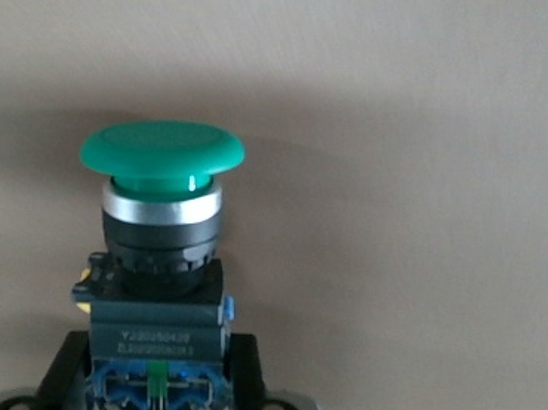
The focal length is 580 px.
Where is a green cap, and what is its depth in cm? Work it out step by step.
Position in the image: (154, 159)
Endpoints: (82, 160), (242, 160)
Size in the image = 242 - 82 = 160 px
Actual size ~ 3.7 cm
Depth = focal length * actual size / size in the image = 580 * 3.7 / 160 = 13.4 cm
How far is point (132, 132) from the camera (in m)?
0.14
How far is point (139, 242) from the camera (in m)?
0.13
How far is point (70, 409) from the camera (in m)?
0.13
